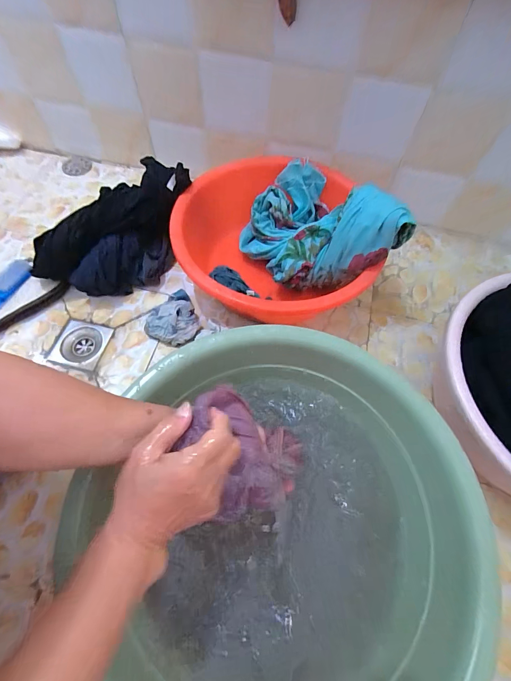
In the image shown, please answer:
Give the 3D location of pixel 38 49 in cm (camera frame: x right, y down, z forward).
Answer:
(-40.6, -54.4, 59.1)

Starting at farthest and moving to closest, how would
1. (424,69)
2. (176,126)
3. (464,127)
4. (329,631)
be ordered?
1. (176,126)
2. (464,127)
3. (424,69)
4. (329,631)

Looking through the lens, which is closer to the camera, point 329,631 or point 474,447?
point 329,631

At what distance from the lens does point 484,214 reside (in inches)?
28.52

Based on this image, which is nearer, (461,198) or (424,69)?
(424,69)

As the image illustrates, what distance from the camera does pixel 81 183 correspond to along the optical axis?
0.774m

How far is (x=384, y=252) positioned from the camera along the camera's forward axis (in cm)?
50.8

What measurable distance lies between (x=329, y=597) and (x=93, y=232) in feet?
2.231

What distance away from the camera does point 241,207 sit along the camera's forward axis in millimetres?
672

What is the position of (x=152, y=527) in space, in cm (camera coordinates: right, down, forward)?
(-8.5, 15.5, 26.1)

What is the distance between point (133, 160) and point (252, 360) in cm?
65.2

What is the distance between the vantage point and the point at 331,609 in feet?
1.226

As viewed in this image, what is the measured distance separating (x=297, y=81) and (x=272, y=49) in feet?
0.248

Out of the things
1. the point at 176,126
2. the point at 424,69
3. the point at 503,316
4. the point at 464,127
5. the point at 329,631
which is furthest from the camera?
the point at 176,126

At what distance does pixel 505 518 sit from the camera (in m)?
0.483

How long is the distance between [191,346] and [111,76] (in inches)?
22.74

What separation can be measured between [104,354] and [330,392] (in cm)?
43.0

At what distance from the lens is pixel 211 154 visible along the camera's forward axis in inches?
30.07

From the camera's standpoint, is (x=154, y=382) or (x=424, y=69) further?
(x=424, y=69)

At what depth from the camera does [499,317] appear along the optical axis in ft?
1.553

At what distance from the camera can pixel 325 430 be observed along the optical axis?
0.473 metres

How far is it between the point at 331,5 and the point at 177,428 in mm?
735

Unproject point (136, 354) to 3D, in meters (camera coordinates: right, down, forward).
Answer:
(-0.227, 0.026, 0.601)
